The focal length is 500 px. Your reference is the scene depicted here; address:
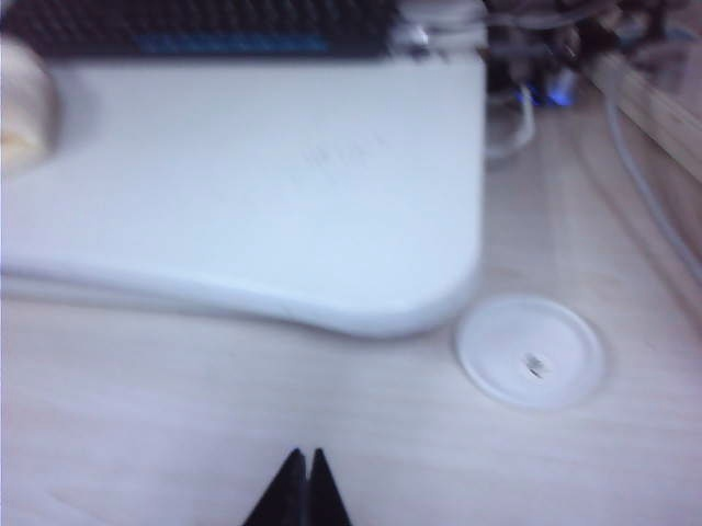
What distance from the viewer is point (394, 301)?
0.732 feet

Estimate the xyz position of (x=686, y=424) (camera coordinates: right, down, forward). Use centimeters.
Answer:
(15.2, 7.5, 23.0)

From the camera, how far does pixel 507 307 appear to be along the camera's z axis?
28.7 centimetres

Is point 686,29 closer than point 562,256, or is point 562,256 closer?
point 562,256

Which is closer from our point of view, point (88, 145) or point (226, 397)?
point (226, 397)

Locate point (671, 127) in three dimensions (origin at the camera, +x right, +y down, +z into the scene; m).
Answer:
(0.232, -0.099, 0.370)

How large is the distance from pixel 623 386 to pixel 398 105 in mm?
233

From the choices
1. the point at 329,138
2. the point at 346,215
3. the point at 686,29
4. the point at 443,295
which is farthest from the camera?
the point at 686,29

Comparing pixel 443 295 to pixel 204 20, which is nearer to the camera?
pixel 443 295

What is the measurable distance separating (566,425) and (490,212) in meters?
0.16

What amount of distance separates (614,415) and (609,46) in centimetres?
35.3

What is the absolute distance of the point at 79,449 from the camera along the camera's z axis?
0.811ft

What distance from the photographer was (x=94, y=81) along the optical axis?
0.45 meters

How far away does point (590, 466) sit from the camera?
222mm

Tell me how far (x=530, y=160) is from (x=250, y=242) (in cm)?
24.6

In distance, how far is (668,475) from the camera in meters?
0.21

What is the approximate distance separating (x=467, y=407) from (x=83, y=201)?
0.844 ft

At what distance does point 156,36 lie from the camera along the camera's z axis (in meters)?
0.46

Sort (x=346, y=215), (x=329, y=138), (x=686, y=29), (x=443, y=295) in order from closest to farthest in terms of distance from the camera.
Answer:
(x=443, y=295)
(x=346, y=215)
(x=329, y=138)
(x=686, y=29)

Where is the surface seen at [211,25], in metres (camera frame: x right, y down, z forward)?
(-0.133, -0.215, 0.458)

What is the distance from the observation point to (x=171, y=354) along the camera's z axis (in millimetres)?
285

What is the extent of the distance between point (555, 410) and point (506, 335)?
47 millimetres

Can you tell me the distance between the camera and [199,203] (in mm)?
297
